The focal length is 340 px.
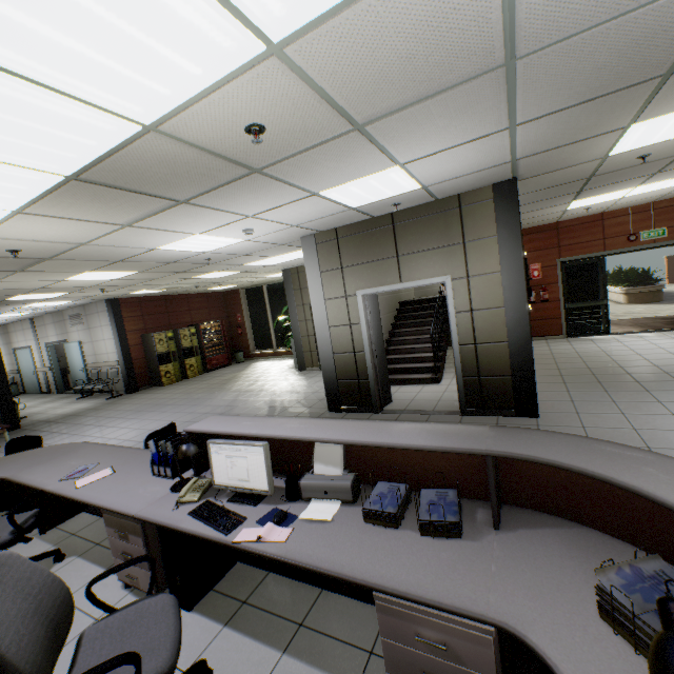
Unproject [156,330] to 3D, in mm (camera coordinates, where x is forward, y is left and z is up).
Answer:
(12602, 6754, 256)

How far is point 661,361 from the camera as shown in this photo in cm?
636

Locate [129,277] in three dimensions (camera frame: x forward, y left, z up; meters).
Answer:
(7.61, 4.70, 1.34)

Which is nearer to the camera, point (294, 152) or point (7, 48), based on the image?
point (7, 48)

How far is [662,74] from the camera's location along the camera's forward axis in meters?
2.43

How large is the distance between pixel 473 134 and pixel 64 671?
491 cm

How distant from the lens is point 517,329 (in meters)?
4.70

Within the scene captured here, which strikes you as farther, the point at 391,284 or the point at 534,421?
the point at 391,284

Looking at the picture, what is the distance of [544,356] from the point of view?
8055 mm

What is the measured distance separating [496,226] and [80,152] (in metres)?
4.57

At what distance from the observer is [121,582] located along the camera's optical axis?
9.29ft

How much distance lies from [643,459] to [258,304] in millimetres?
14553

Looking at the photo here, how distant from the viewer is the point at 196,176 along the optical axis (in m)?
2.90

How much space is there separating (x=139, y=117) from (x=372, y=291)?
4030 mm

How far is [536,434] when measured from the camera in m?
1.77

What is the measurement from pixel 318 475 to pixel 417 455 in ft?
2.17

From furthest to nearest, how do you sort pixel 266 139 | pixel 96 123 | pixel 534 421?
1. pixel 534 421
2. pixel 266 139
3. pixel 96 123

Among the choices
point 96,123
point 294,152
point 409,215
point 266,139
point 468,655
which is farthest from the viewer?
point 409,215

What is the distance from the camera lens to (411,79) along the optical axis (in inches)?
79.7

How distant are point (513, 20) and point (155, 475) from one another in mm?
3970

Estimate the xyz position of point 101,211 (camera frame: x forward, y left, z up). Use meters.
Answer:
(3.37, 2.35, 1.26)

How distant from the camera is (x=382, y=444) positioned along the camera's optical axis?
194 cm

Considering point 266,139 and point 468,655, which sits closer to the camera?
point 468,655
